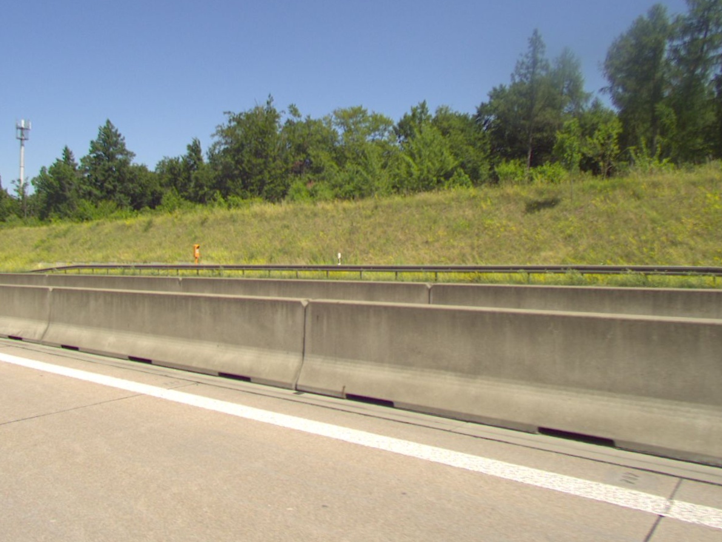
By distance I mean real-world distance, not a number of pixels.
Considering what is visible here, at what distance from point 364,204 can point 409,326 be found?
118ft

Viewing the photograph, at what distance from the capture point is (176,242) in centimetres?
4870

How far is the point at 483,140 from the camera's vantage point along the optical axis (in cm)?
7658

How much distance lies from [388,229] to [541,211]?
8.84 meters

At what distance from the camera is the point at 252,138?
75798 mm

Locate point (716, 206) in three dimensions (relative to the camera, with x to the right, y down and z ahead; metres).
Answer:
(15.29, -2.75, 28.68)

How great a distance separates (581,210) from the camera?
106ft

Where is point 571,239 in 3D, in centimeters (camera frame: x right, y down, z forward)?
(989, -149, 3047)

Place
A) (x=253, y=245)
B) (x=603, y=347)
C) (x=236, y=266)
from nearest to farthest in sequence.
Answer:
1. (x=603, y=347)
2. (x=236, y=266)
3. (x=253, y=245)

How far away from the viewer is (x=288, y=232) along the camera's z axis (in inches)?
1673

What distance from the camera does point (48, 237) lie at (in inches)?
2519

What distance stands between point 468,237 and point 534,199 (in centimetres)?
437

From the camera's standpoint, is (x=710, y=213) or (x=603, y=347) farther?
(x=710, y=213)

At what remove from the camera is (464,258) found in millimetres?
31955

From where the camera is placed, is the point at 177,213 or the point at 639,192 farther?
the point at 177,213

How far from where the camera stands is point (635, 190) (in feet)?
105

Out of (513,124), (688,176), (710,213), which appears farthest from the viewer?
(513,124)

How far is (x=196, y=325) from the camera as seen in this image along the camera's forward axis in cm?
808

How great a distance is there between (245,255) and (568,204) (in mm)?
20589

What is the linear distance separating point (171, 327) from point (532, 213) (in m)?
28.0

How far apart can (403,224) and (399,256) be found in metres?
3.72

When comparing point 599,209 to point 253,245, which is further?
point 253,245

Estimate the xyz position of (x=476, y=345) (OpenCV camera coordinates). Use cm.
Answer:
(107, 68, 592)
